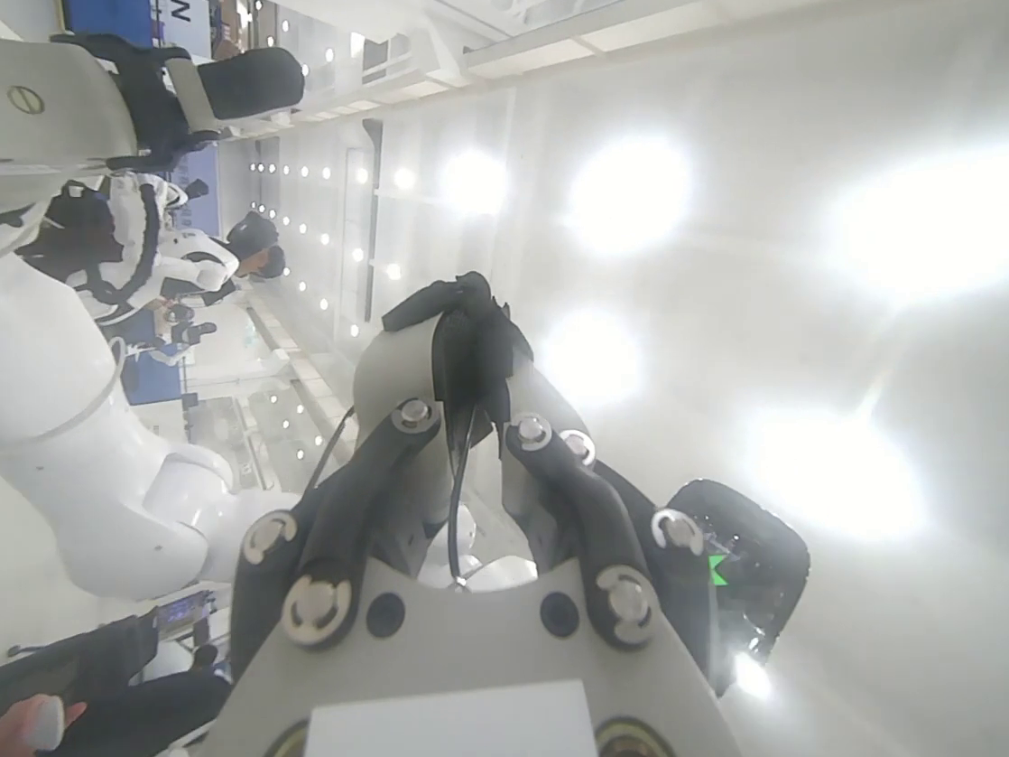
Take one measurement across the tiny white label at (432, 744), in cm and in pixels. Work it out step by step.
True size ≈ 3.5 cm
Opposite edges: (307, 744), (594, 744)
Size in the image = 594 - 307 = 287 px
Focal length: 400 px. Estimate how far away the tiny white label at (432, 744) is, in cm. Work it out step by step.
Distance from the camera = focal length · true size / size in the image = 400 · 3.5 / 287 = 4.9 cm
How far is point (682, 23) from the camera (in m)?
4.353
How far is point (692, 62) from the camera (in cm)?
436.5
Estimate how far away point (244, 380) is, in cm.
752.1
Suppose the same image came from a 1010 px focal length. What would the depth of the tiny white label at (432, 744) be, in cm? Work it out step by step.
Distance from the camera = focal length · true size / size in the image = 1010 · 3.5 / 287 = 12.3 cm
